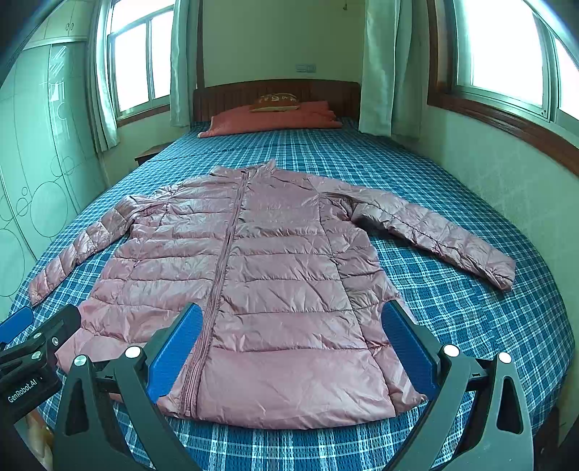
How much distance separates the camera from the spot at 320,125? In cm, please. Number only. 136.8
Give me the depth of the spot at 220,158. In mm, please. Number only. 848
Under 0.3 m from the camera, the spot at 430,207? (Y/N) N
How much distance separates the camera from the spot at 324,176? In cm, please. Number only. 63.3
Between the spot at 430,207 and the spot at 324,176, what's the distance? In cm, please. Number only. 31.6
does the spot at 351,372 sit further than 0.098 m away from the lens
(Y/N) Y
